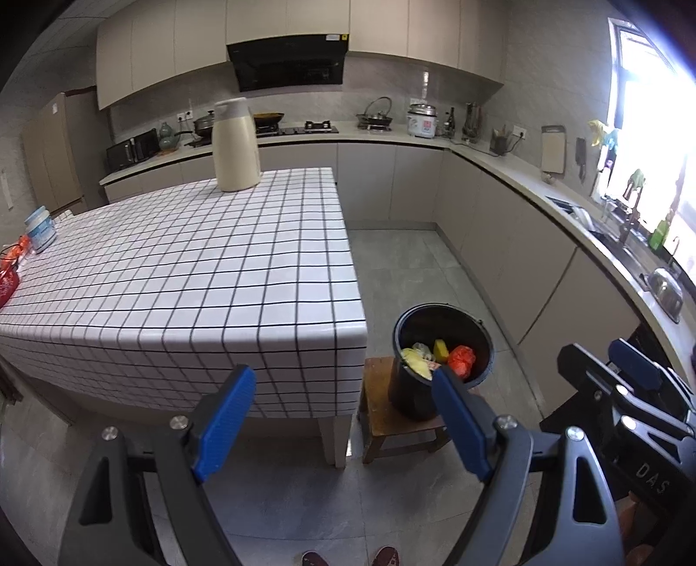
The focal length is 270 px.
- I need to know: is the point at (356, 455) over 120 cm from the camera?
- no
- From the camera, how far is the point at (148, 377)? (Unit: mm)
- 333 mm
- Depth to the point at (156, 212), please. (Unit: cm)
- 58.7 cm
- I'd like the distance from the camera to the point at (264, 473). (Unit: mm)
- 864 mm
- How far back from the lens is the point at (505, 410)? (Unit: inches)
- 41.1 in
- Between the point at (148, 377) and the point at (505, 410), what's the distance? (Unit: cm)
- 140.4 cm
